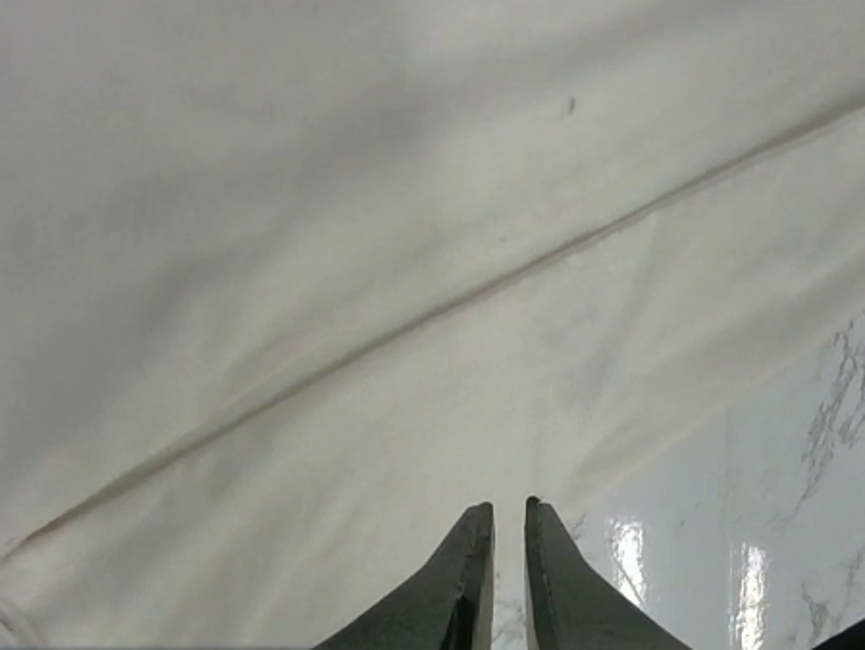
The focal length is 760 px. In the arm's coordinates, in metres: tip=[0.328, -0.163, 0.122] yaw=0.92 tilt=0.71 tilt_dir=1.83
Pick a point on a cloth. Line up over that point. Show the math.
Cloth: pixel (291, 259)
Spot straight below the gripper: (345, 377)
Error right in the picture: about -0.014 m
Error up in the picture: about 0.038 m
Picture right, in the arm's axes = (cos(yaw), sin(yaw)) = (cos(0.92), sin(0.92)) = (0.606, 0.796)
Picture up, in the arm's axes = (-sin(yaw), cos(yaw)) = (-0.796, 0.606)
Move = error right * picture right + error up * picture up = -0.014 * (0.606, 0.796) + 0.038 * (-0.796, 0.606) = (-0.039, 0.012) m
Goal = tip + move = (0.328, -0.163) + (-0.039, 0.012) = (0.289, -0.151) m
Length of the move = sqrt((-0.039)^2 + 0.012^2) = 0.041 m
Lined up before the move (within 0.02 m)? 0.041 >= 0.02, so no
